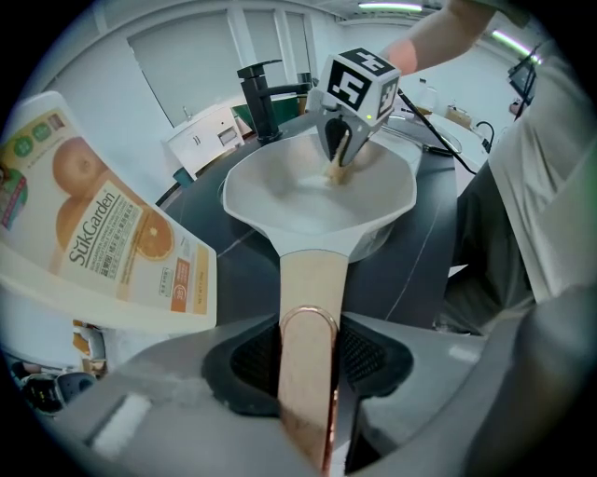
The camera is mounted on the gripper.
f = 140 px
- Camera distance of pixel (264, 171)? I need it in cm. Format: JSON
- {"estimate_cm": 25.0}
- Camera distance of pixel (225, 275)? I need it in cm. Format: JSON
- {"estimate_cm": 15.6}
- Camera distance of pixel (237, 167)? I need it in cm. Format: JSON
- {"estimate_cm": 23.1}
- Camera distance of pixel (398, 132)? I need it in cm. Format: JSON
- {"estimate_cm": 27.9}
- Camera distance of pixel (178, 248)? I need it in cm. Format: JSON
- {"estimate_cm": 10.4}
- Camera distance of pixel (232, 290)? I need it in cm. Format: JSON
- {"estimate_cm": 14.6}
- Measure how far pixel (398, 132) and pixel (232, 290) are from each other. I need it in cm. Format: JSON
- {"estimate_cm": 50.9}
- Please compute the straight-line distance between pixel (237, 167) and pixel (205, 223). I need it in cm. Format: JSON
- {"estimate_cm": 11.9}
